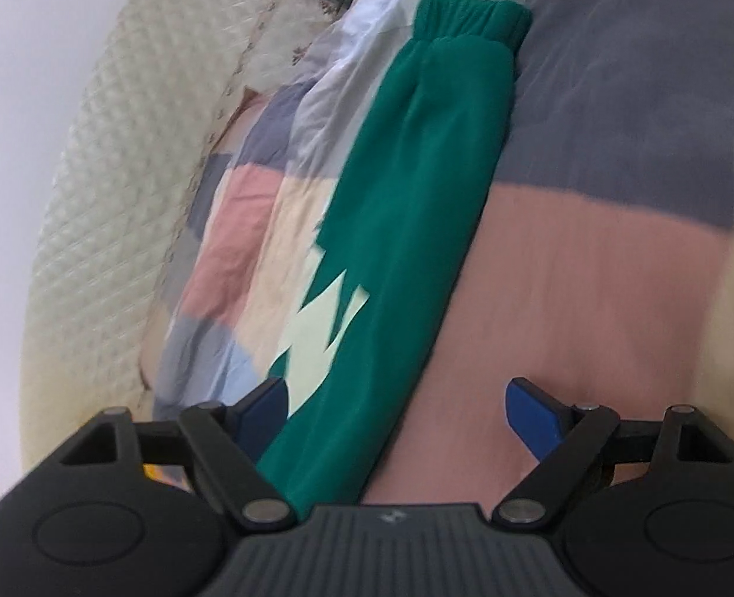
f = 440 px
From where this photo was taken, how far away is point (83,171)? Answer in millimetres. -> Around 842 millimetres
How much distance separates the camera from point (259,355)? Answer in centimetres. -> Around 54.5 centimetres
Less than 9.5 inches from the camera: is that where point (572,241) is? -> Yes
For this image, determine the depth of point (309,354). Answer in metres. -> Around 0.373 metres
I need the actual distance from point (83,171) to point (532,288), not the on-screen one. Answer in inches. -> Around 41.0 inches
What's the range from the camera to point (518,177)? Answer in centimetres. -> Around 20.0 centimetres
